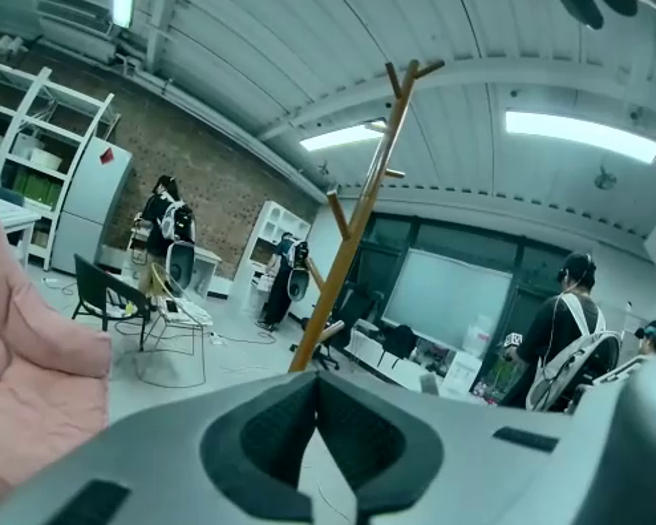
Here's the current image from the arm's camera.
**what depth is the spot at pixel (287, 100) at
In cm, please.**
201.1 cm

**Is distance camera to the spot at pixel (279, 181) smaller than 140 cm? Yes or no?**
no

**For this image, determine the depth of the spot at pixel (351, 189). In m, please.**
3.682 m

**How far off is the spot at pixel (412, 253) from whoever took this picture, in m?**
3.093 m

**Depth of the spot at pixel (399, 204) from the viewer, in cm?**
307.3 cm

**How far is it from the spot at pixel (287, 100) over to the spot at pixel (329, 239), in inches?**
93.5 in

